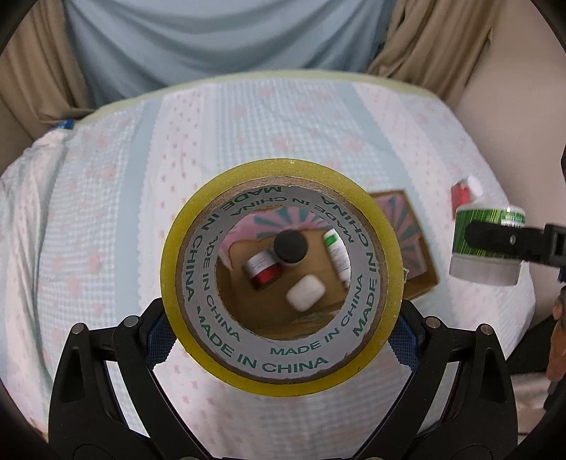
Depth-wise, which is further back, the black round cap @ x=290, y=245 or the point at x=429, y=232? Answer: The point at x=429, y=232 is farther.
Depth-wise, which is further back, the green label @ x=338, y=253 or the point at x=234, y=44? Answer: The point at x=234, y=44 is farther.
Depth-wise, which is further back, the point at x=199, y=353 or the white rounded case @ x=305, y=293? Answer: The white rounded case @ x=305, y=293 is farther.
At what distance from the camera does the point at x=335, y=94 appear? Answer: It's about 56.7 cm away.
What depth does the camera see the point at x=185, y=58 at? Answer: That's 57.1 cm.
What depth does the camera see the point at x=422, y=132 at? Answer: Estimated at 53.1 cm.
